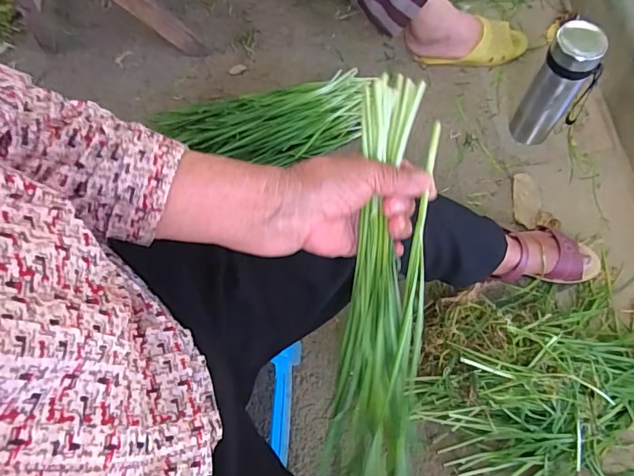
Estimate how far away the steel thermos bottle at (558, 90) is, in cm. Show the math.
Endpoints: (593, 23), (529, 145)
True size ≈ 25.7 cm
Size in pixels = √((593 − 529)² + (145 − 23)²) = 138 px
Focal length ≈ 460 px
Depth = focal length × true size ÷ size in pixels = 460 × 25.7 ÷ 138 = 85.7 cm
